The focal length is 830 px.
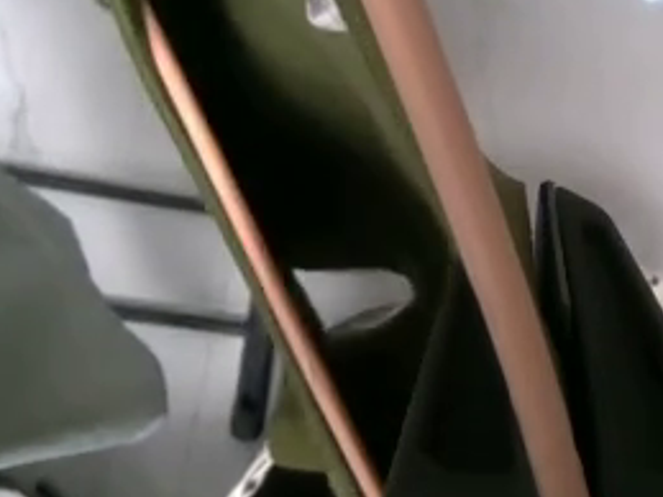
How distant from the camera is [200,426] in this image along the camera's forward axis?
106.7 cm

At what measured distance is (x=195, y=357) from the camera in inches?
42.32

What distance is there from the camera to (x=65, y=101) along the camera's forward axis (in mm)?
1088

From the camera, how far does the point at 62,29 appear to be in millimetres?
1098

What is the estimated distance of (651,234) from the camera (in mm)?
1139

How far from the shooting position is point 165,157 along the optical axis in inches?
42.88

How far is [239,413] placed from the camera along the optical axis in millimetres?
1059

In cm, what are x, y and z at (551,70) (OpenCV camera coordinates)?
(31.6, -25.6, 115.0)

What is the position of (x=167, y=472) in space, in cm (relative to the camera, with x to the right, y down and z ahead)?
(-19.4, 27.3, 105.7)

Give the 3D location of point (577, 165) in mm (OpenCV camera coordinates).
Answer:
(351, -119, 1143)

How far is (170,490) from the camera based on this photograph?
105.4 centimetres

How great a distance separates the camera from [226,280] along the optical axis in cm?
108.5
